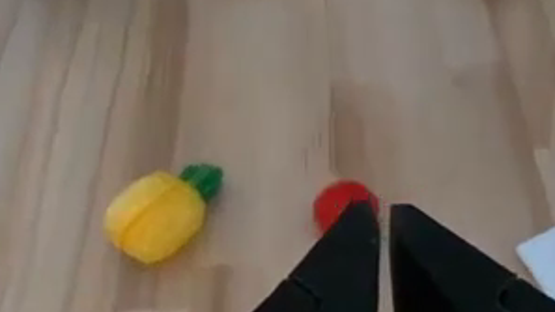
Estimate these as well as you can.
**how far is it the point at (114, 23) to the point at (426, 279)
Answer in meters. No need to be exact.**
0.47 meters

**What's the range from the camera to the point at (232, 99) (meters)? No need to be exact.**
0.45 meters

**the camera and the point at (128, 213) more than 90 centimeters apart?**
No

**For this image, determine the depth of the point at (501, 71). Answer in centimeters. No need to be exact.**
46 centimeters

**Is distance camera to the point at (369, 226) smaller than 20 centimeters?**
Yes

